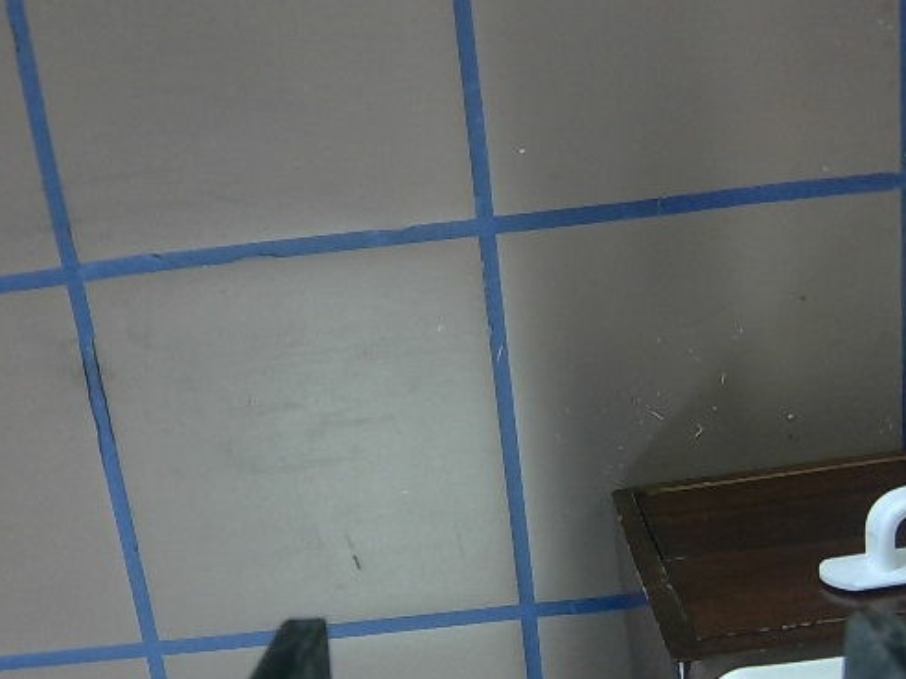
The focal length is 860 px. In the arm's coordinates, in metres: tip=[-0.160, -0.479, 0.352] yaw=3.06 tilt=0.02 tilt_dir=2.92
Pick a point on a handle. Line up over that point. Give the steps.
Handle: at (888, 565)
Spot straight below the gripper: (545, 359)
Offset right in the picture ≈ 0.135 m
Offset up in the picture ≈ -0.063 m
Picture right, in the arm's axes = (cos(yaw), sin(yaw)) = (cos(3.06), sin(3.06)) = (-0.997, 0.082)
Picture up, in the arm's axes = (-sin(yaw), cos(yaw)) = (-0.082, -0.997)
Move = offset right * picture right + offset up * picture up = 0.135 * (-0.997, 0.082) + (-0.063) * (-0.082, -0.997) = (-0.129, 0.074) m
New position = tip + move = (-0.160, -0.479) + (-0.129, 0.074) = (-0.289, -0.405) m
Length of the move = sqrt((-0.129)^2 + 0.074^2) = 0.149 m
Lined up before the move (within 0.02 m)? 0.149 >= 0.02, so no
